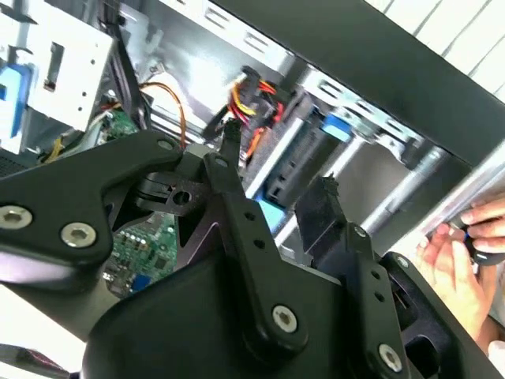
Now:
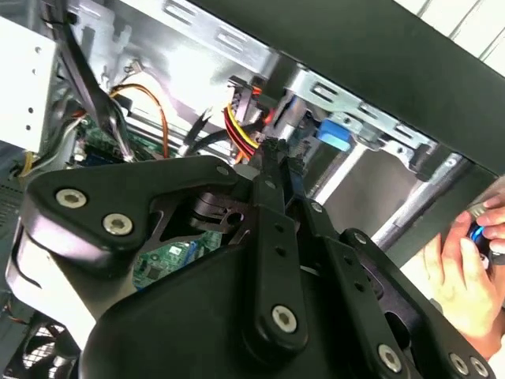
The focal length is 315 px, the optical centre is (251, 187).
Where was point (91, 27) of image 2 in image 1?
[127, 30]
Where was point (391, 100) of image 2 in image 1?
[384, 98]
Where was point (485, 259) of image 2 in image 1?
[474, 263]
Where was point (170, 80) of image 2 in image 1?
[189, 81]
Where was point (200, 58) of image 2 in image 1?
[219, 62]
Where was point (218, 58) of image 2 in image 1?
[234, 64]
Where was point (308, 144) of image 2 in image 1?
[314, 136]
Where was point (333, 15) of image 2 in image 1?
[339, 26]
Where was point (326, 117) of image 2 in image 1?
[330, 111]
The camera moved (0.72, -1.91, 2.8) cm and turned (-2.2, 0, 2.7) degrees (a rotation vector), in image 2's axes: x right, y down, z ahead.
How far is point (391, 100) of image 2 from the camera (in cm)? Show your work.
In image 1: (384, 98)
Lens distortion: small
Corrected for the turn = (384, 98) rotated by (2.2, 0, -2.7) degrees = (381, 79)
Shift in y = 79 - 100 = -21 px
Pixels from centre = 79 - 187 = -108 px
Depth = (focal length * move down - pixels from centre * move ahead) / shift = (315 * (-1.91) - (-108) * 2.8) / (-21) = (-601.65 - (-302.4)) / (-21) = -299.25 / (-21) = 14.2 cm
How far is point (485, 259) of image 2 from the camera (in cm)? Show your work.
In image 1: (474, 263)
Lens distortion: small
Corrected for the turn = (474, 263) rotated by (2.2, 0, -2.7) degrees = (475, 240)
Shift in y = 240 - 259 = -19 px
Pixels from centre = 240 - 187 = 53 px
Depth = (focal length * move down - pixels from centre * move ahead) / shift = (315 * (-1.91) - 53 * 2.8) / (-19) = (-601.65 - 148.4) / (-19) = -750.05 / (-19) = 39.5 cm
